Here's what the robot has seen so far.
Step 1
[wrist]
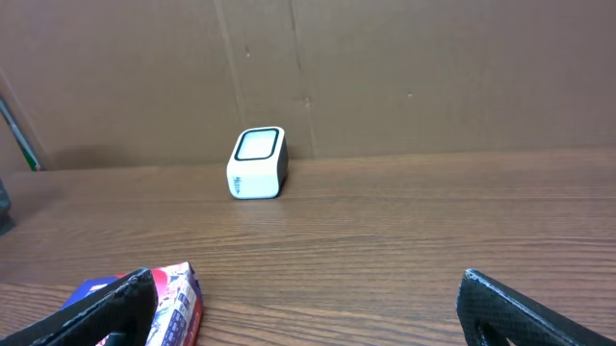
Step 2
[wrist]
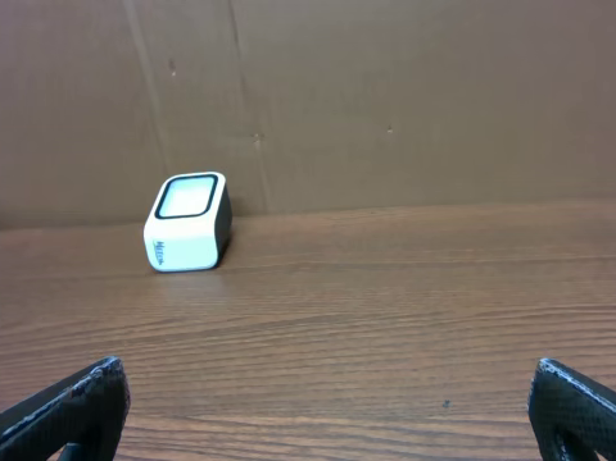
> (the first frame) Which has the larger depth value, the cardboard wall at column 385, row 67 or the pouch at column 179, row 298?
The cardboard wall.
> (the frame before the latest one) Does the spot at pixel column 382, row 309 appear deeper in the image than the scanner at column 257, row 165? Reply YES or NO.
NO.
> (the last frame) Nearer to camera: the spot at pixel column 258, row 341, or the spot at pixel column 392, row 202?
The spot at pixel column 258, row 341.
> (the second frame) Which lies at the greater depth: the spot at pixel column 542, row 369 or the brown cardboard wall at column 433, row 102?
The brown cardboard wall at column 433, row 102.
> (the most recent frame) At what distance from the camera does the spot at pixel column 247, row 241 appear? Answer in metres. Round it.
~0.58 m.
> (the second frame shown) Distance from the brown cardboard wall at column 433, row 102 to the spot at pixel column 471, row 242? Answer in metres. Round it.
~0.20 m.
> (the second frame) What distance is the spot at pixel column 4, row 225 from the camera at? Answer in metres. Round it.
~0.76 m.
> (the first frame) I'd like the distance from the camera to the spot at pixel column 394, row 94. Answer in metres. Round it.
~0.57 m.
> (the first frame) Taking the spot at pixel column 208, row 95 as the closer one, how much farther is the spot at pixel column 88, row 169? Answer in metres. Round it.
~0.18 m.
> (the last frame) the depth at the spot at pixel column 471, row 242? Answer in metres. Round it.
~0.50 m.
